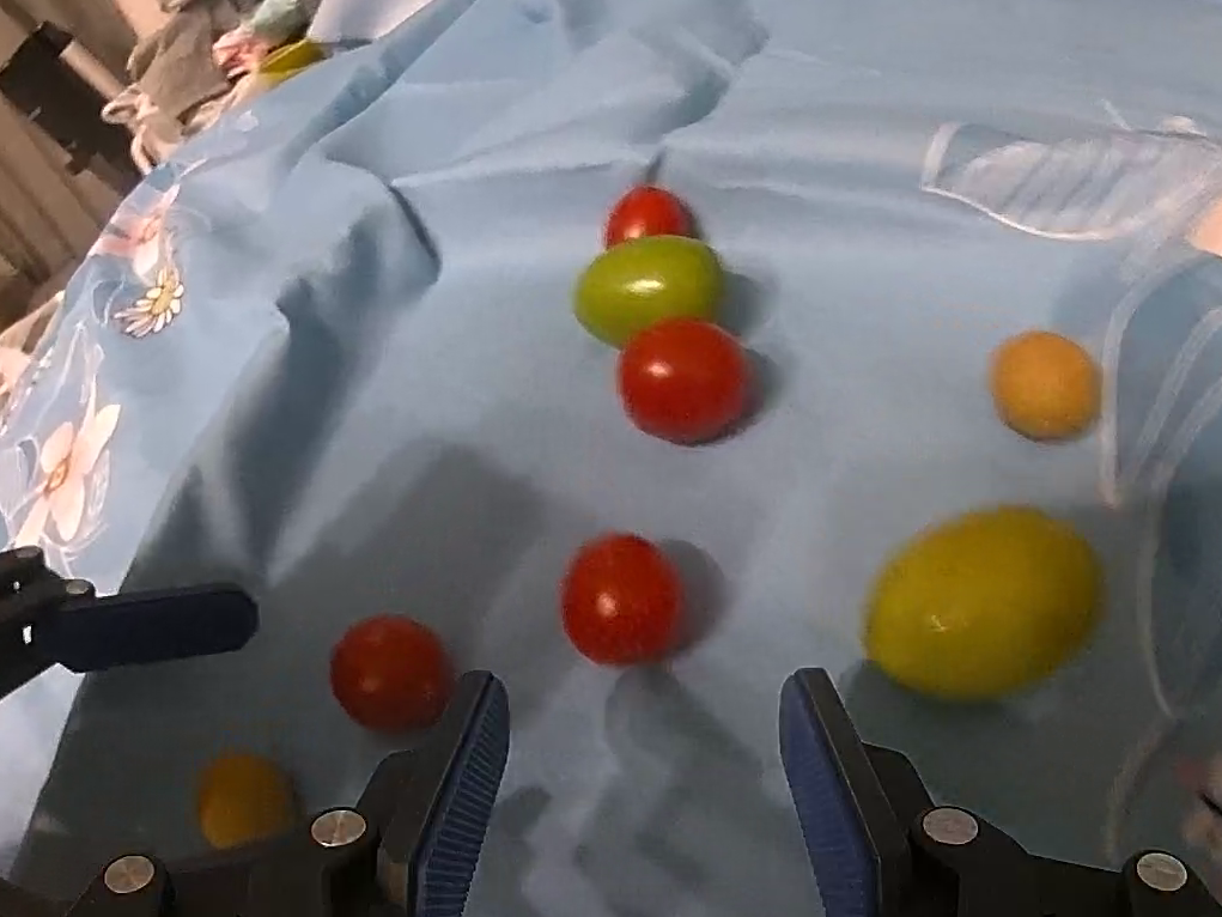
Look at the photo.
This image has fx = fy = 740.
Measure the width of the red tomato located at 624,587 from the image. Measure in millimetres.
25
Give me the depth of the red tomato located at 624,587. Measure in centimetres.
14.5
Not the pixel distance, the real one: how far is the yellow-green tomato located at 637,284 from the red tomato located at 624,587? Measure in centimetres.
8.4
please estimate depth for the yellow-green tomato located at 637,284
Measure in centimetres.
18.6
